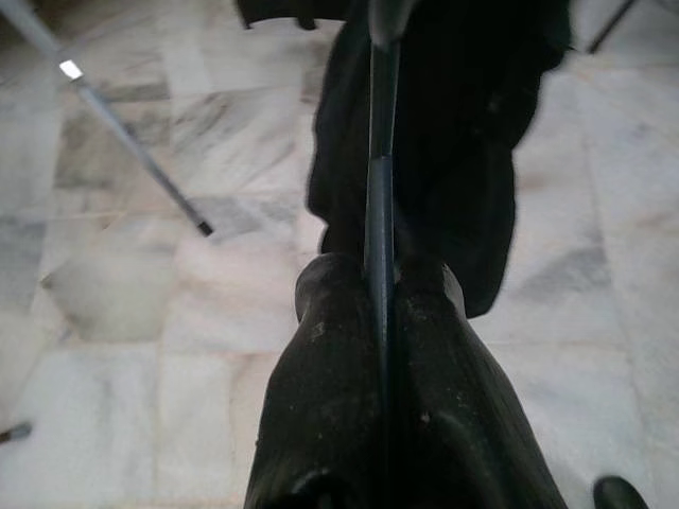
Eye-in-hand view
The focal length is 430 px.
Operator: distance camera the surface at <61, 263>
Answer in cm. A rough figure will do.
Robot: Approximately 97 centimetres.
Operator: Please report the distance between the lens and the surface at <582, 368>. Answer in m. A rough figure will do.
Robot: Somewhere near 0.76 metres.
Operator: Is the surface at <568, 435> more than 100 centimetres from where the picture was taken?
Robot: No.
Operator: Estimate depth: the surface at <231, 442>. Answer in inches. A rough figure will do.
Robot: 31 inches.
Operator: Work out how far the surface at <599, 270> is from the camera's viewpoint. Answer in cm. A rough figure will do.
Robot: It's 83 centimetres away.
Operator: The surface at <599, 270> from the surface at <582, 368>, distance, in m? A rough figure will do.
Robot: Roughly 0.20 metres.
